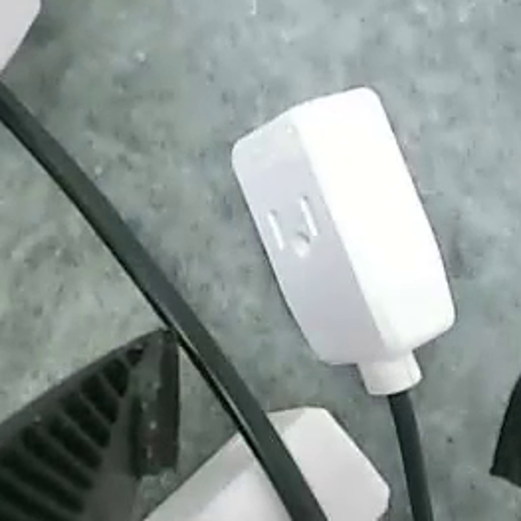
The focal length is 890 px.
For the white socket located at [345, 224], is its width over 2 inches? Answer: No
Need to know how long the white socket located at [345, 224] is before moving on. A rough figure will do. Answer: 2 inches
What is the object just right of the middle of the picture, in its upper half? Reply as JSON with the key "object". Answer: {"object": "white power outlet block on a cord"}
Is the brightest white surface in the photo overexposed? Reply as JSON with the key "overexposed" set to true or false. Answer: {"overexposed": true}
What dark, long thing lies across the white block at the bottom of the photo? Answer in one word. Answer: Cable
